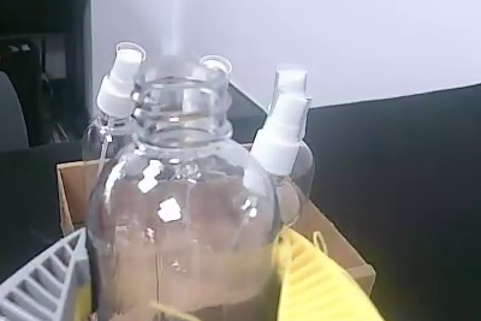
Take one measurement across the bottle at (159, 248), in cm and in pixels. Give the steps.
Actual span: about 3.8 cm
Edge pixels: (90, 248), (271, 248)
Apparent span = 271 - 90 = 181 px
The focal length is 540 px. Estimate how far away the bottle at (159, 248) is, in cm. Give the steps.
Depth = focal length * actual span / apparent span = 540 * 3.8 / 181 = 11.3 cm
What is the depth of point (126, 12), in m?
1.81
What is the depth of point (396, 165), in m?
0.52
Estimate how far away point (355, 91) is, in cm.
103.2
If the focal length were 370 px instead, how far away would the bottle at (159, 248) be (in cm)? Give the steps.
Depth = focal length * actual span / apparent span = 370 * 3.8 / 181 = 7.8 cm
